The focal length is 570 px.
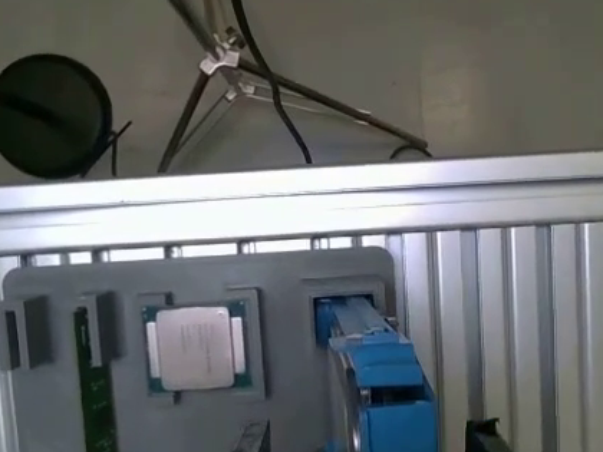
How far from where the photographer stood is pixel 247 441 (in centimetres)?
13.6

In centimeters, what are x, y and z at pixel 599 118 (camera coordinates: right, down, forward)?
(58.1, -21.0, 110.0)

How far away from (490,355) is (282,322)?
0.115 metres

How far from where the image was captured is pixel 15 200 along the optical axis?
0.311m

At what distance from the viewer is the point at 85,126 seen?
3.540ft

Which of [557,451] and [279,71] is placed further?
[279,71]

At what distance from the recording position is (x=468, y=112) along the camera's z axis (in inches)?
43.47

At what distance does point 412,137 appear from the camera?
1087mm

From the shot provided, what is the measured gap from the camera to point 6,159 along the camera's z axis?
108.0 centimetres

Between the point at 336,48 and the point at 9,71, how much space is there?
2.014 feet

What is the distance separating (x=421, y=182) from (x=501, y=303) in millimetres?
79

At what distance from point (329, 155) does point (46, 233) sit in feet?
2.691

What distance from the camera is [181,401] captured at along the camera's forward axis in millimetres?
295

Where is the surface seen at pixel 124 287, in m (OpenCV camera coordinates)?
(-0.093, 0.033, 0.300)

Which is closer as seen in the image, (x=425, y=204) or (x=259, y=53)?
(x=425, y=204)

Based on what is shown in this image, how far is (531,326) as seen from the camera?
0.303 metres

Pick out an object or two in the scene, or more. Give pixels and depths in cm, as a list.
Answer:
- green memory stick (96, 398): 28.5 cm
- square silver processor chip (193, 346): 28.7 cm

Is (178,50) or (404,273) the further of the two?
(178,50)
